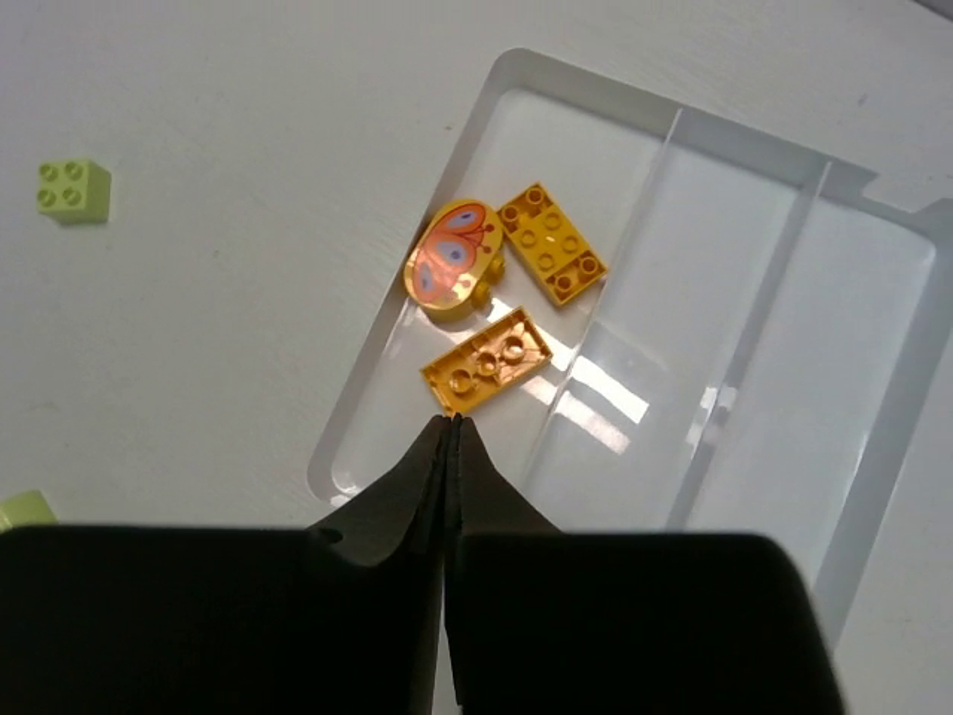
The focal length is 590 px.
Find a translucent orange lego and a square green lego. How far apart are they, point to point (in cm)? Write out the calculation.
Translucent orange lego: at (508, 349), depth ~ 31.0 cm
Square green lego: at (75, 185), depth ~ 34.4 cm
Gap across the image ~ 27.5 cm
Depth gap = 34.4 - 31.0 = 3.4 cm
Total distance = sqrt(gap across the image**2 + depth gap**2) = sqrt(27.5**2 + 3.4**2) = 27.7 cm
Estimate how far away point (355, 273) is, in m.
0.341
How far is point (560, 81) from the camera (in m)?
0.326
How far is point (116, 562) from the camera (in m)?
0.033
